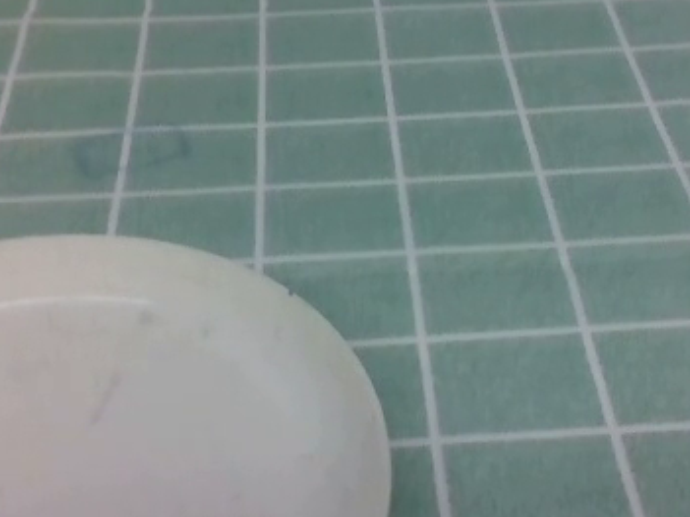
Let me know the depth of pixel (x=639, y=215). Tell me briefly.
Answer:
Pixel (x=639, y=215) sits about 0.390 metres away.
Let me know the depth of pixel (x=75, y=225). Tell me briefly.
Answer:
Depth: 0.391 metres.
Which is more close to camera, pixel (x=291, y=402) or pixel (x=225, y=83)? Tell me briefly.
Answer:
Pretty sure it's pixel (x=291, y=402).
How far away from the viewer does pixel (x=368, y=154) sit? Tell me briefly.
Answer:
Roughly 0.418 metres.
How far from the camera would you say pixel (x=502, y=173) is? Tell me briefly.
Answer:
The camera is 0.408 metres from pixel (x=502, y=173).
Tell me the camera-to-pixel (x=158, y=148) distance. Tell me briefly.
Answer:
Maybe 0.421 metres.
